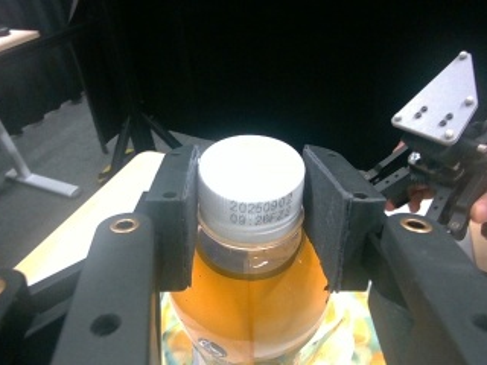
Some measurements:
Input: Quick one: depth of the bottle? In millimetres, please.
Output: ~108 mm
Input: Quick one: depth of the cloth seen at (343,344)? In millimetres, please.
Output: ~254 mm
Input: Quick one: depth of the white cap? In millimetres, please.
Output: ~104 mm
Input: 60 mm: is the white cap wider than that?
Output: No
